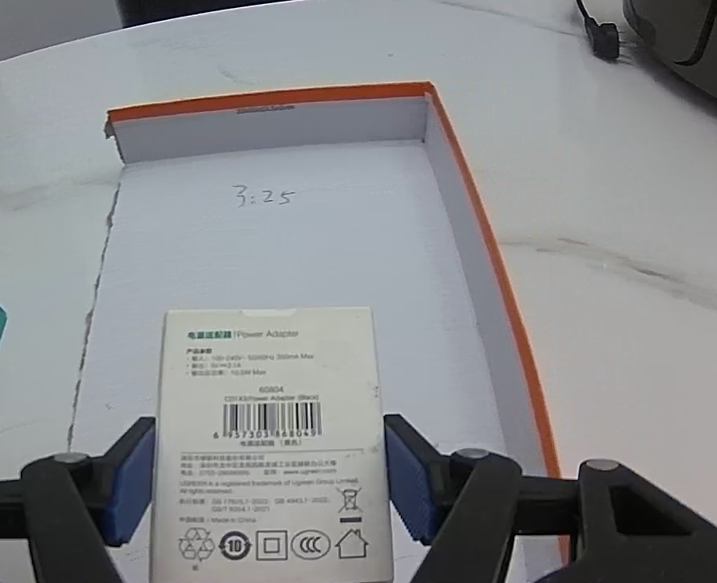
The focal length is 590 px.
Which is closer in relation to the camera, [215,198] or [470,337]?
[470,337]

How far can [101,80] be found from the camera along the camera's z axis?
0.489 metres

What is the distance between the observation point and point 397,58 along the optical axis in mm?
503

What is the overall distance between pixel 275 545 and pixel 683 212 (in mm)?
394

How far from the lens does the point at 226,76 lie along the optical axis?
1.594 ft

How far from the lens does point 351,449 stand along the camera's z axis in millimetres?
130

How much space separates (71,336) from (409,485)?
0.272 meters

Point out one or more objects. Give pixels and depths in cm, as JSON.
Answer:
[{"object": "tray", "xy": [478, 236], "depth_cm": 31.9}, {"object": "white power adapter box", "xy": [269, 446], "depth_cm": 12.8}]

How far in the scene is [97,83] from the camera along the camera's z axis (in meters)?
0.487

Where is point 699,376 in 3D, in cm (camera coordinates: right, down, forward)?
(20.4, 4.9, 30.9)

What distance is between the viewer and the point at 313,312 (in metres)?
0.146

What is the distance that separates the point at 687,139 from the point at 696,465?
29.6 cm

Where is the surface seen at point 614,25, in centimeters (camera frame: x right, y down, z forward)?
(25.7, -25.2, 50.1)

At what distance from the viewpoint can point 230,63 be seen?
1.633 feet

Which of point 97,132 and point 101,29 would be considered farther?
point 101,29

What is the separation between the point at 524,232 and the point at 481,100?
0.487 feet

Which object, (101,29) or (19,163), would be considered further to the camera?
(101,29)

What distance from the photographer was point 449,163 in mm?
367
